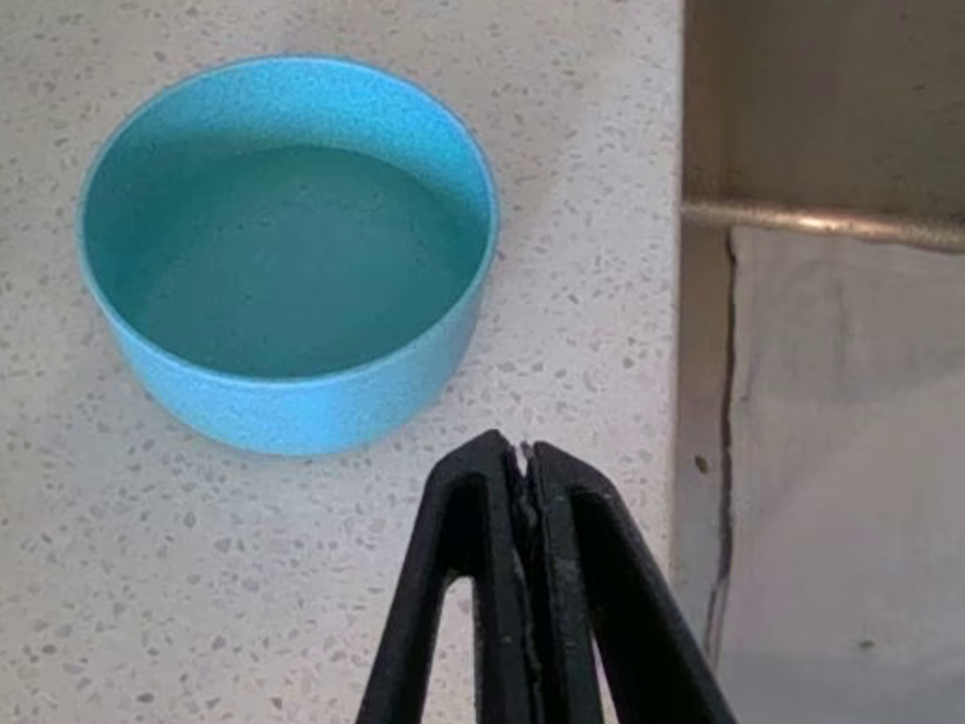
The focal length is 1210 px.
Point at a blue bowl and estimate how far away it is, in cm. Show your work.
Location: (290, 208)
Endpoints: (231, 443), (330, 58)
Size in pixels = √((330 - 231)² + (443 - 58)²) = 398 px
True size ≈ 11.9 cm
Depth = focal length × true size / size in pixels = 1210 × 11.9 / 398 = 36.2 cm
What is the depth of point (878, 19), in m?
0.443
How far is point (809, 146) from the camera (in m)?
0.478
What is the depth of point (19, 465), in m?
0.355
